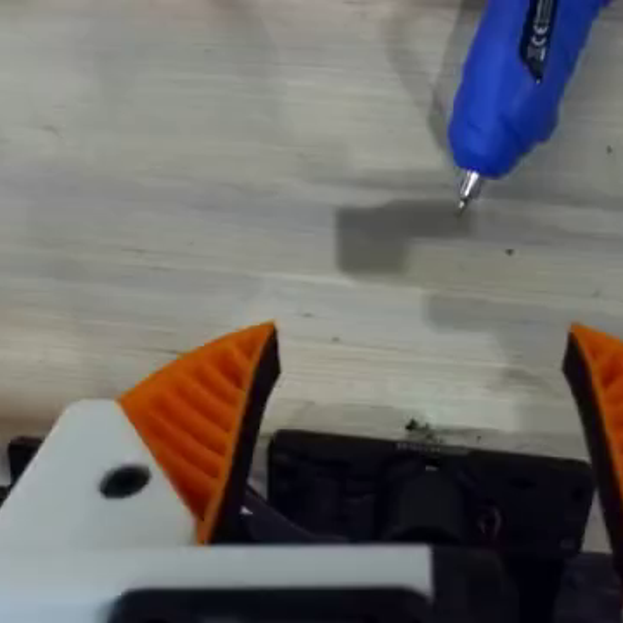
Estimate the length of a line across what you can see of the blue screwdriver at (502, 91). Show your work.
True size ~ 4.7 cm
Opposite edges: (461, 73), (558, 115)
Apparent size = sqrt((558 - 461)**2 + (115 - 73)**2) = 106 px
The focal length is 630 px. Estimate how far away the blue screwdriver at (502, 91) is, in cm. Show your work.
Depth = focal length * true size / apparent size = 630 * 4.7 / 106 = 27.9 cm
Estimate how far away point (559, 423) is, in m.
0.39
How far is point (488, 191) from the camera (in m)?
0.33
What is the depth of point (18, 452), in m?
0.40
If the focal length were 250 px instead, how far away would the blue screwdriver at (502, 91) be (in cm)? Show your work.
Depth = focal length * true size / apparent size = 250 * 4.7 / 106 = 11.1 cm
